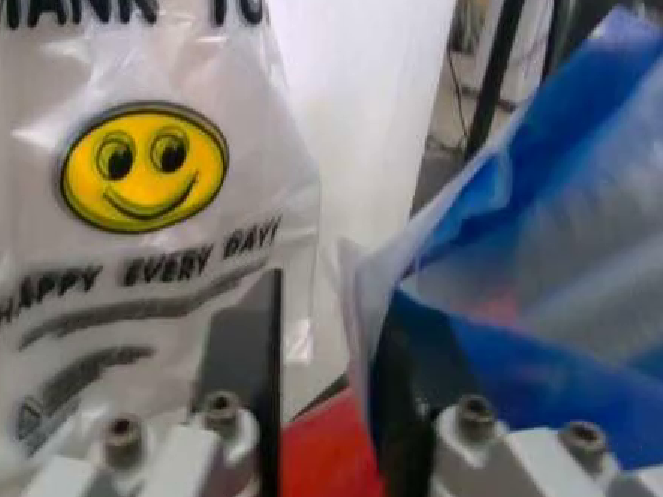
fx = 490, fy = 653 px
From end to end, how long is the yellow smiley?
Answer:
About 107 millimeters.
